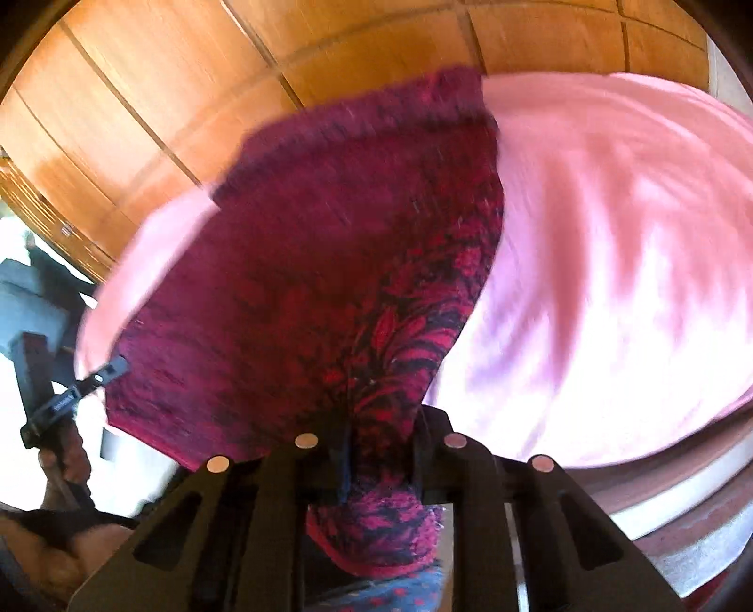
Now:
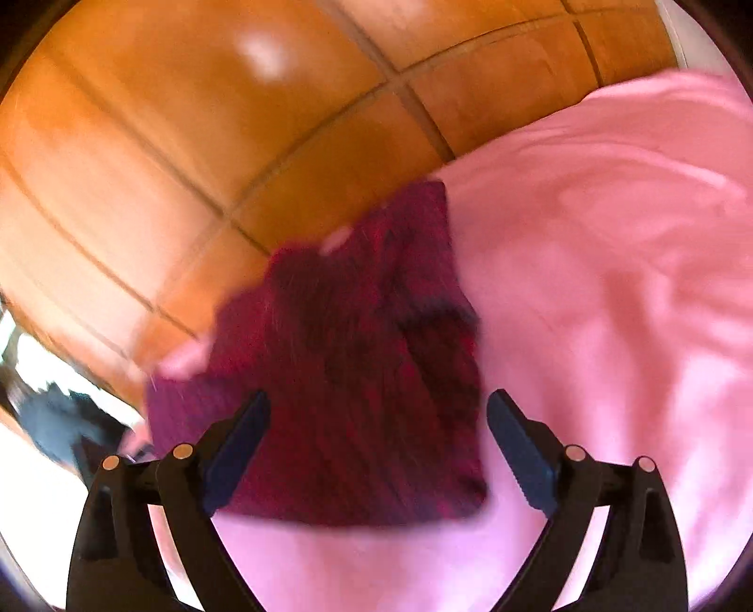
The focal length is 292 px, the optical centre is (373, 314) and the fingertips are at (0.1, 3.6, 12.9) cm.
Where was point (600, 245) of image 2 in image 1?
[591, 127]
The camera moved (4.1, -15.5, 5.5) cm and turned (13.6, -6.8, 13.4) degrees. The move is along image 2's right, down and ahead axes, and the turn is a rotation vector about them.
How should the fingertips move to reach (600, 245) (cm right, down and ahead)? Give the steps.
In image 1: (591, 127)
Lens distortion: too large to triangulate
Depth ≈ 16.7 cm
Right of the camera ≈ 17.2 cm
Down from the camera ≈ -5.3 cm
Offset = (right, down, depth) - fingertips = (17.2, -5.3, 16.7) - (0.1, 3.6, 12.9) = (17.1, -8.9, 3.8) cm
If I closed now, would that point be between the fingertips? no
